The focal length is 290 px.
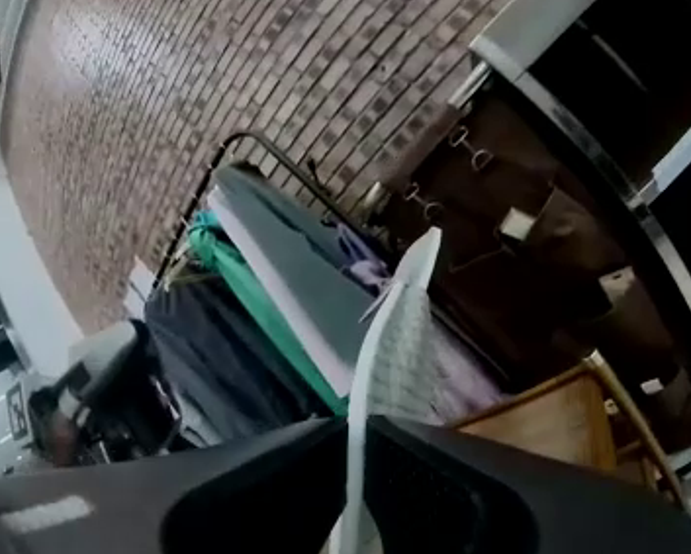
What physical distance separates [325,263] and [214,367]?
0.505 m

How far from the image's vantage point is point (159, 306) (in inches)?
30.98

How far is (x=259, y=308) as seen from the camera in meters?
0.601

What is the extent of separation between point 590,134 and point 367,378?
0.425 meters

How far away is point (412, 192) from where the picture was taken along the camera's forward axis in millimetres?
442

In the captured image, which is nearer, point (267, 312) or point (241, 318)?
point (267, 312)

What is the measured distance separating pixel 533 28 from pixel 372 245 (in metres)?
0.483

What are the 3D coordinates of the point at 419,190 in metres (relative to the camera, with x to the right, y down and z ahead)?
(0.113, -0.132, 0.434)

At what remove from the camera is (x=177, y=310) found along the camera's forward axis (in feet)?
2.603

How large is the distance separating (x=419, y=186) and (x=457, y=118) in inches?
4.47

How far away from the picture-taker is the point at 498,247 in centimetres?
40.9

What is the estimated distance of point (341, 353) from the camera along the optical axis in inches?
19.30

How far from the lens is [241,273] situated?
0.612m

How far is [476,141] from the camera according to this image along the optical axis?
37.2 cm

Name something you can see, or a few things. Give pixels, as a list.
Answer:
- white slipper (394, 361)

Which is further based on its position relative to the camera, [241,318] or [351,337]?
[241,318]

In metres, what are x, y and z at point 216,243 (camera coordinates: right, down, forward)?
(-0.289, -0.074, 0.639)
